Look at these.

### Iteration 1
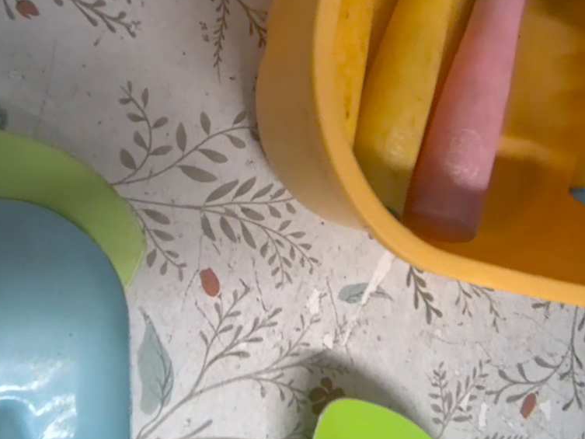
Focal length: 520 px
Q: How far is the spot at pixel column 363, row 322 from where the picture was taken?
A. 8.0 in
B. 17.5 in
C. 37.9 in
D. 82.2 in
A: A.
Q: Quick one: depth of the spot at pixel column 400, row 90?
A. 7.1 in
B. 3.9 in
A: A.
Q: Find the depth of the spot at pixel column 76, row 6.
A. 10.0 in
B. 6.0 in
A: B.

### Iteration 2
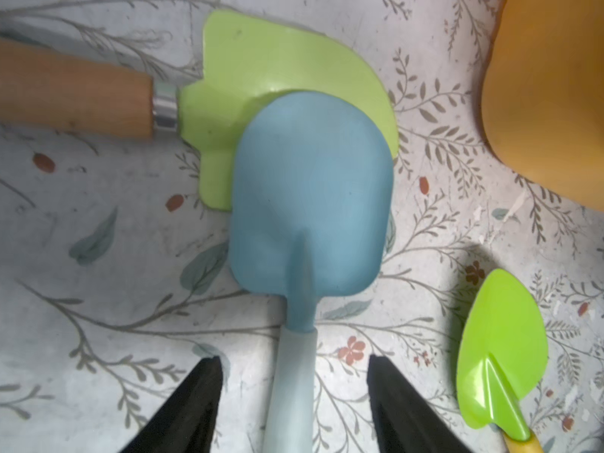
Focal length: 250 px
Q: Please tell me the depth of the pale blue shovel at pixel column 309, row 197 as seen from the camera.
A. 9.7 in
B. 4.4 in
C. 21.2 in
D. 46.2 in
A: B.
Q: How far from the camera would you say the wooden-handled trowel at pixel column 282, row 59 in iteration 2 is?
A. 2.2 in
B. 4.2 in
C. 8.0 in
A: B.
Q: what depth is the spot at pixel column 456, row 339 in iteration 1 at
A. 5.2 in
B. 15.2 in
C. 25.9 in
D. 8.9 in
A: D.
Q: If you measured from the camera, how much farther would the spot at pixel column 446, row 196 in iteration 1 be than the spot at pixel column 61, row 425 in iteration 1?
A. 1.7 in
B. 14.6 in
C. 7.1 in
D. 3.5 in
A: A.
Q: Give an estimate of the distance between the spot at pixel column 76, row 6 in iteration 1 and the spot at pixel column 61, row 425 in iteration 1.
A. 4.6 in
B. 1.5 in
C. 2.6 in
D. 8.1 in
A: A.
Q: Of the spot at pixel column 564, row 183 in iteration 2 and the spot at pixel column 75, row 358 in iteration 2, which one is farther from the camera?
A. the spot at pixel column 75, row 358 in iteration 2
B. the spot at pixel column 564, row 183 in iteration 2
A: B.
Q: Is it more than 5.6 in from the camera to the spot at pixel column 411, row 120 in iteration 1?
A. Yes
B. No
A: A.
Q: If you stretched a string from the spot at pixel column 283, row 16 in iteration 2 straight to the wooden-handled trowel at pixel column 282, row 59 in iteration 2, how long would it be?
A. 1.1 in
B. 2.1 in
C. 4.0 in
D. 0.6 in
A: A.
